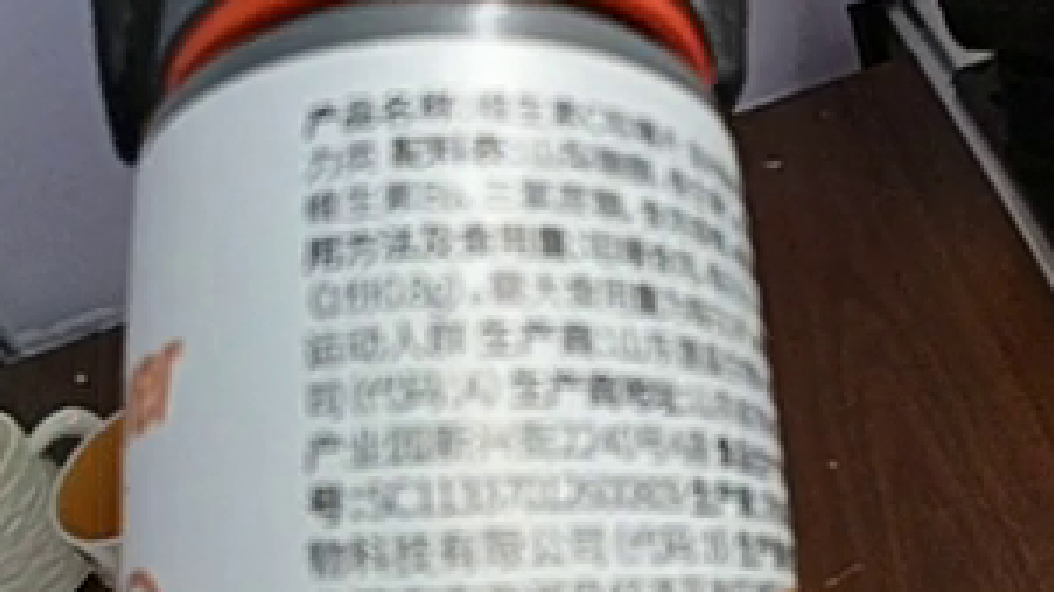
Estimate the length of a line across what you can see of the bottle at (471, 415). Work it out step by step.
True size: about 4.6 cm
Opposite edges: (127, 421), (771, 410)
Size in pixels = sqrt((771 - 127)^2 + (421 - 410)^2) = 644 px
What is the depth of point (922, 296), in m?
0.523
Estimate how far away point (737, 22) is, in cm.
11.7
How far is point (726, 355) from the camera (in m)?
0.079
